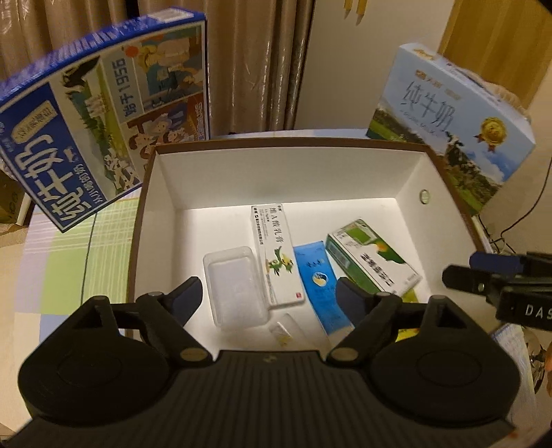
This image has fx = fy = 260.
Depth of the spot at pixel (201,238) from the viewer?
[1] 52.7 centimeters [2] 31.7 centimeters [3] 19.0 centimeters
-> [2] 31.7 centimeters
How far is the spot at pixel (330,43) from me, looking through this camera?
[1] 47.0 centimeters [2] 80.9 centimeters
-> [2] 80.9 centimeters
How far away does the spot at pixel (197,317) sit from the point where this was shot?
[1] 26.4 centimeters [2] 43.1 centimeters
-> [1] 26.4 centimeters
